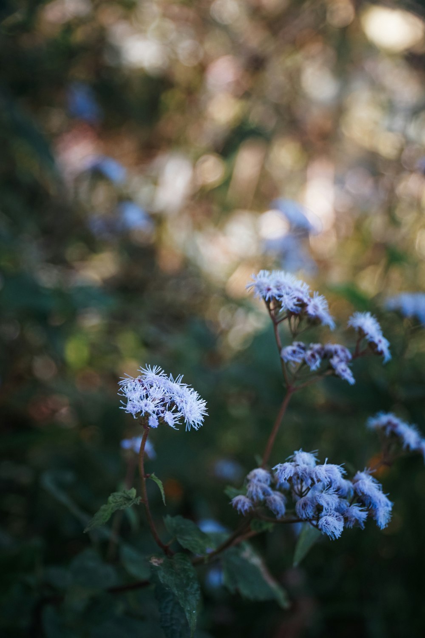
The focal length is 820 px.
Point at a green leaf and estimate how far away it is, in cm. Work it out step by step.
Position in the image: (250, 576)
Edges: (223, 552), (286, 607)
Size in pixels = √((286 − 223)² + (607 − 552)²) = 84 px
Physical size ≈ 3.8 cm
Depth = focal length × physical size / size in pixels = 820 × 3.8 / 84 = 37.1 cm
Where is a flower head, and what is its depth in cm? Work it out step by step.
Position in the image: (162, 399)
Edges: (119, 383), (206, 414)
Size in pixels = √((206 − 119)² + (414 − 383)²) = 92 px
Physical size ≈ 3.5 cm
Depth = focal length × physical size / size in pixels = 820 × 3.5 / 92 = 31.2 cm
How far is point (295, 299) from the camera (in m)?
0.374
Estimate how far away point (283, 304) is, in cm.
36.7
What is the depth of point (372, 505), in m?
0.330
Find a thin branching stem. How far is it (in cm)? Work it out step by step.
Position in the image: (145, 494)
Edges: (144, 423), (168, 555)
Size in pixels = √((168 − 144)² + (555 − 423)²) = 134 px
Physical size ≈ 5.2 cm
Depth = focal length × physical size / size in pixels = 820 × 5.2 / 134 = 31.8 cm
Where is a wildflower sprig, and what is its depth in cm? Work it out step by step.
Position in the image: (315, 494)
Edges: (247, 487), (391, 505)
Size in pixels = √((391 − 247)² + (505 − 487)²) = 145 px
Physical size ≈ 5.8 cm
Depth = focal length × physical size / size in pixels = 820 × 5.8 / 145 = 32.8 cm
